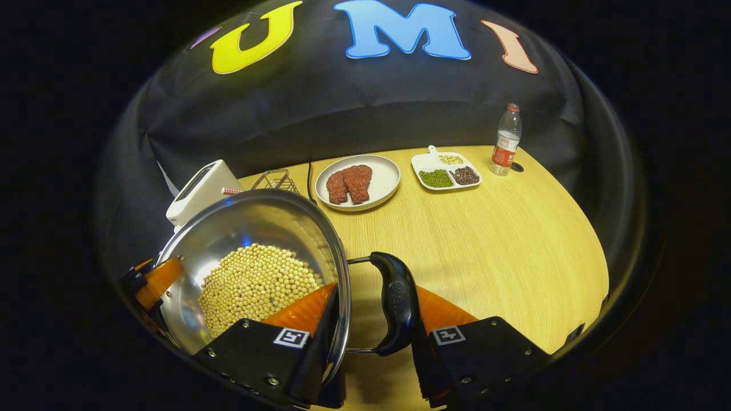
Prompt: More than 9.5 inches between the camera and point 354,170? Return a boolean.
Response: true

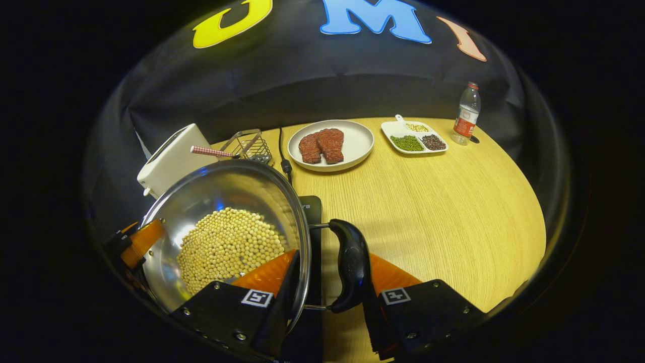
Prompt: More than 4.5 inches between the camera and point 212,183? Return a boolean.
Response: true

